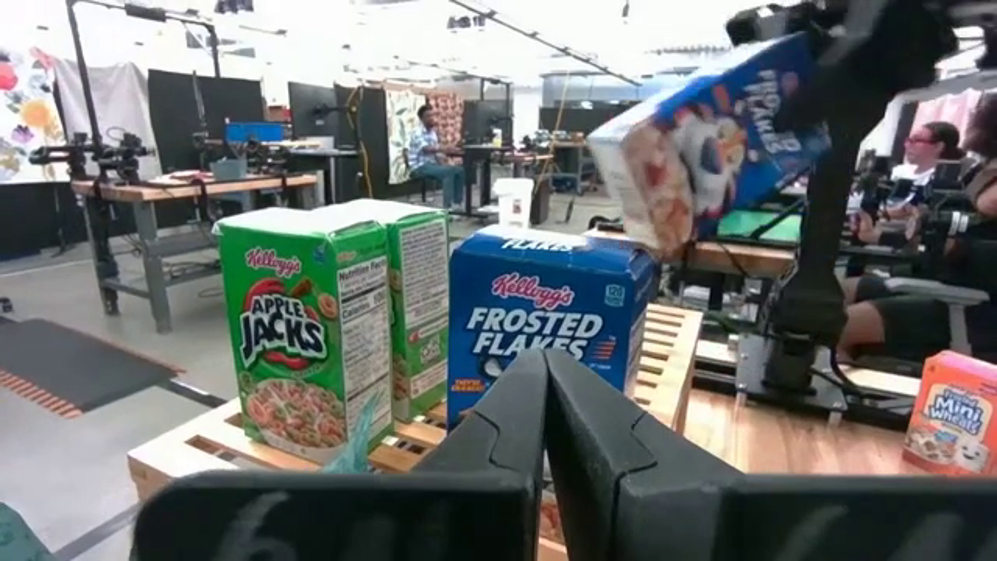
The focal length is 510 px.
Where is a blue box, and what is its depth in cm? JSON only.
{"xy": [552, 290], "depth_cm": 19.1}
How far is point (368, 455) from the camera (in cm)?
26.9
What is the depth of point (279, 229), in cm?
23.8
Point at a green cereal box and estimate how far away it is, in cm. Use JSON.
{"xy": [302, 264], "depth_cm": 23.2}
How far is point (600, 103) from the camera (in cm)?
533.3
